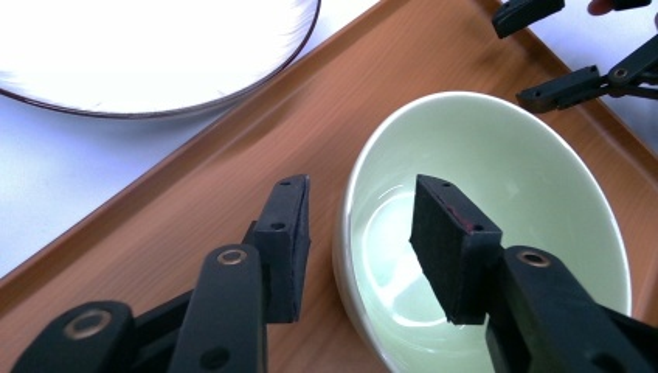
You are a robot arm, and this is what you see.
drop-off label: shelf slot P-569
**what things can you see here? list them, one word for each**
bowl, plate, tray, gripper

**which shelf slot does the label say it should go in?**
P-569

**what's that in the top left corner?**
a white plate with a dark rim

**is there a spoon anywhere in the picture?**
no, no spoon

**Give me the direct distance from the tray at (194, 210) to the point at (81, 254). In centimeters, please. Roughly is fine. Number only.**
5

**Which object has the greater depth, the tray at (194, 210) or the point at (50, 338)?**
tray at (194, 210)

**In this picture, how far from the camera is the point at (81, 254) in centimeters? Roughly is fine. Number only.**
15

**For this image, determine the depth of the point at (259, 151). In centimeters, please. Roughly is fine. Number only.**
21

